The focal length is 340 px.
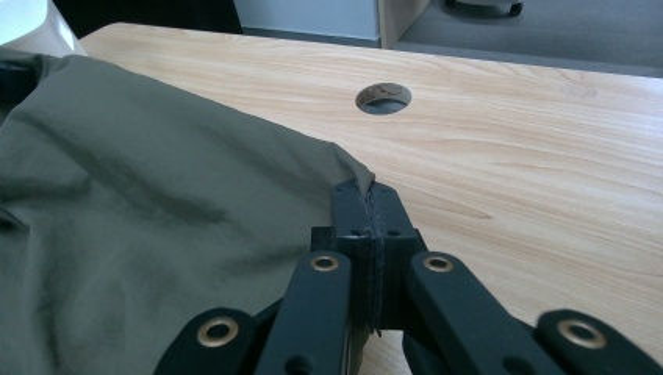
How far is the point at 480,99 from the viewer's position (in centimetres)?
28.2

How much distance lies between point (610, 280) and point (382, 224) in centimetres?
15.8

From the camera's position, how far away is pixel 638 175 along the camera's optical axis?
0.207m

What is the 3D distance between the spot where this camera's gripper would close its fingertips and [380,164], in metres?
0.142

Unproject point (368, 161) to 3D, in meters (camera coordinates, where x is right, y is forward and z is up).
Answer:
(0.028, 0.254, 0.019)

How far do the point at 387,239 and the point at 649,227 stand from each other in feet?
0.632

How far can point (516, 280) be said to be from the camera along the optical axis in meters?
0.177

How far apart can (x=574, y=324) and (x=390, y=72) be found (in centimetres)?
30.9

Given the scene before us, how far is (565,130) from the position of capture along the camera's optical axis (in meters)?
0.243

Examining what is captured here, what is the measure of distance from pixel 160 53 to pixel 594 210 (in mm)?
504

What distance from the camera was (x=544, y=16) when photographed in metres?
1.534

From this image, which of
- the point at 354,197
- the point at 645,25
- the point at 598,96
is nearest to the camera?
the point at 354,197

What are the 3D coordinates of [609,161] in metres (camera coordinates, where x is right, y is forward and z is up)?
(0.180, 0.218, 0.016)

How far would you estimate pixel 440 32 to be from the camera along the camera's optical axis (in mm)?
1610

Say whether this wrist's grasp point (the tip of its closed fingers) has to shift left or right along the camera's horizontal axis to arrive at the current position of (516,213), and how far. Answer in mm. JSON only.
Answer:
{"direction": "right", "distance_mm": 103}

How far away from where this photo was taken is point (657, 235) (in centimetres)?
18.1

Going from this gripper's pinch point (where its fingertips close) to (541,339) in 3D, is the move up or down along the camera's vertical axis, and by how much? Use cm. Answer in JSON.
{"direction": "down", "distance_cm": 1.8}

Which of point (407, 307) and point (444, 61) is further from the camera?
point (444, 61)

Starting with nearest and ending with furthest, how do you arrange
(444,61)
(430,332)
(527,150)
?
(430,332) < (527,150) < (444,61)

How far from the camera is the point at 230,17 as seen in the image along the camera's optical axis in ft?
4.996

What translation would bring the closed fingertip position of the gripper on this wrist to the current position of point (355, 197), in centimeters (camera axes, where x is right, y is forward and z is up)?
(-0.1, -1.1, 0.3)

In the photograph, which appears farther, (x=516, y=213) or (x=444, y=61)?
(x=444, y=61)

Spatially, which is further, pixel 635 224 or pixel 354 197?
pixel 635 224

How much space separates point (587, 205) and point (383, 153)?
0.130 m

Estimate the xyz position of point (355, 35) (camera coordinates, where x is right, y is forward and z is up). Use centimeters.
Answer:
(11.4, 154.7, 69.4)

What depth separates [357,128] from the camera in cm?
28.1

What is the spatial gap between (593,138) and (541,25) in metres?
1.611
